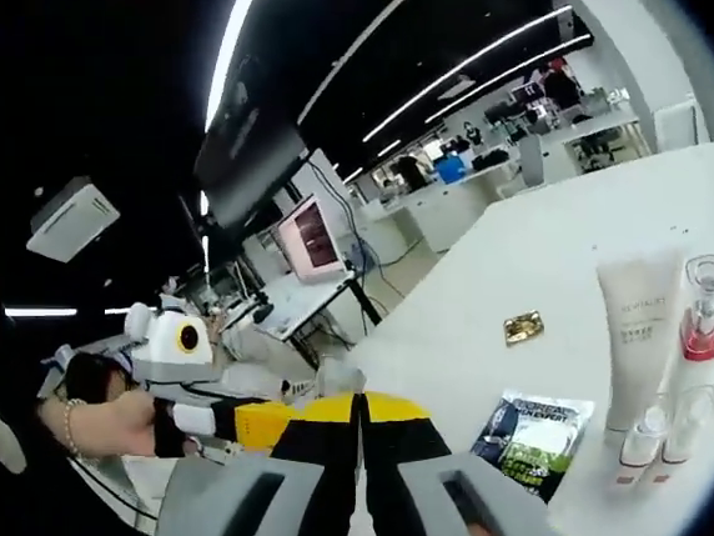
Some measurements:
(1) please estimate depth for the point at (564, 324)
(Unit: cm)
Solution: 28.3 cm
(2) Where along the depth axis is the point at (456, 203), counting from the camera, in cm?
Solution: 252.1 cm
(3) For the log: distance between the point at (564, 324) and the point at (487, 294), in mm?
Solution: 208 mm
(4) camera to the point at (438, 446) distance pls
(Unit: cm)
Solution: 6.3 cm
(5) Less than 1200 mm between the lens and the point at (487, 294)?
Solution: yes
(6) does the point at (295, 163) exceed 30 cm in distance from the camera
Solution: yes
